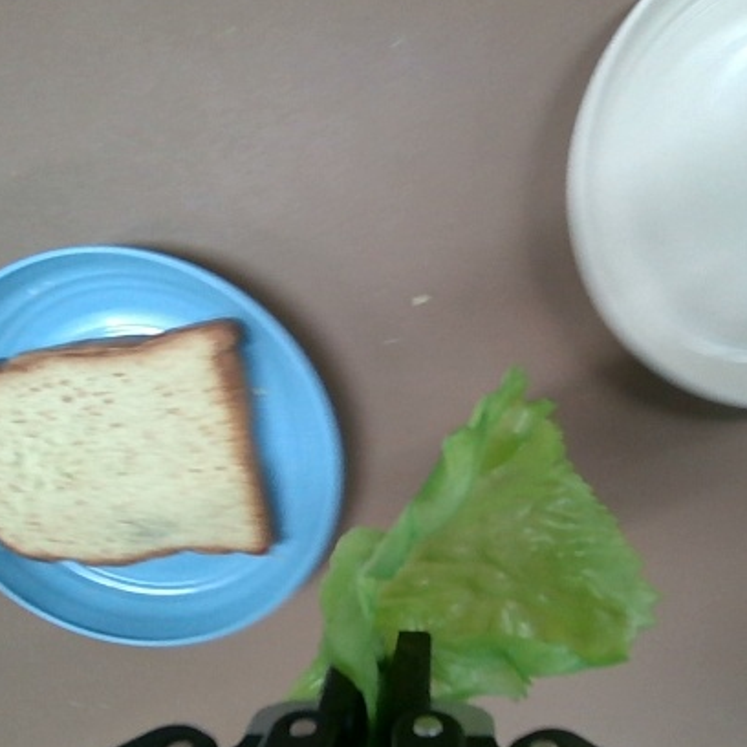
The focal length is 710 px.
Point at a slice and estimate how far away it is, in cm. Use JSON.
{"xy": [101, 451], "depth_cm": 33.1}
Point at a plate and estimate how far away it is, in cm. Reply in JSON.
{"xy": [68, 295], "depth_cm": 32.7}
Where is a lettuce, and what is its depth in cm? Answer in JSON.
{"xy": [508, 562], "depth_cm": 17.2}
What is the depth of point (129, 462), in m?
0.333
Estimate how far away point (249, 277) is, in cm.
33.6
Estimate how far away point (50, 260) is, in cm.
31.2
